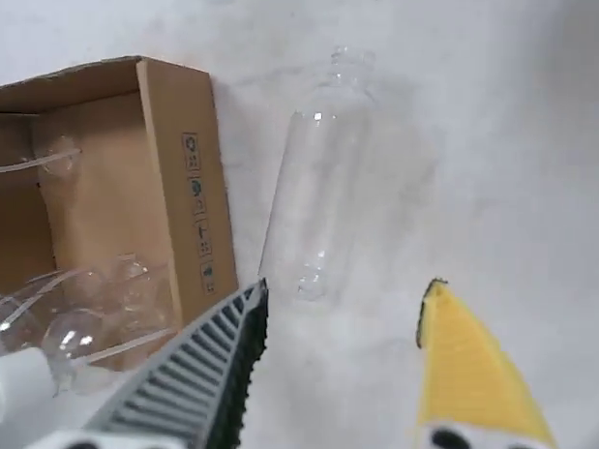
point (534, 196) camera range	8 in.
point (560, 437) depth	8 in.
deeper of point (122, 259) and point (72, 343)	Point (122, 259).
depth reading for point (530, 117)	8 in.
point (560, 437) to point (183, 142) straight line	9 in.
